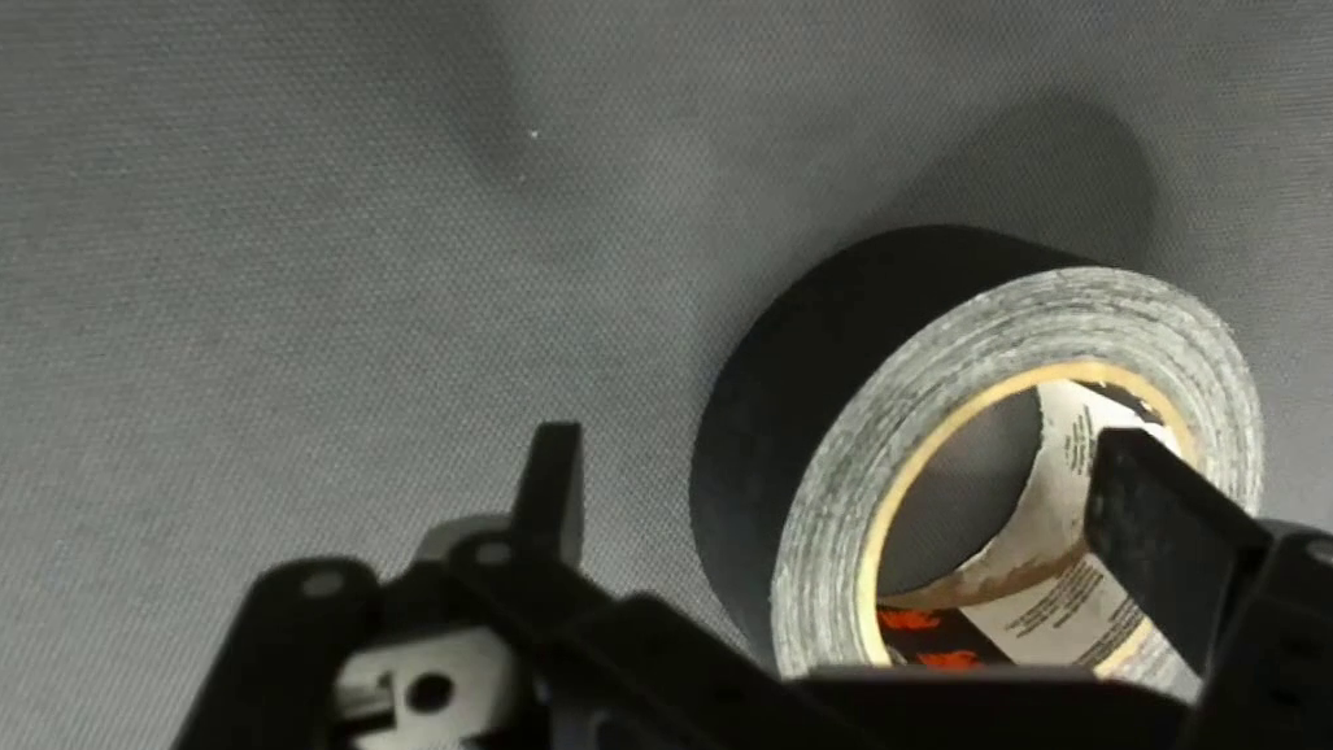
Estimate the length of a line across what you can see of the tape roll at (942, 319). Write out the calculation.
Physical span ≈ 12.7 cm
Edge pixels: (695, 445), (1261, 462)
Apparent span = √((1261 − 695)² + (462 − 445)²) = 566 px
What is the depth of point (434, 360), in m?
0.201
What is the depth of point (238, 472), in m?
0.196
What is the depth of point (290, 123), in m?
0.178
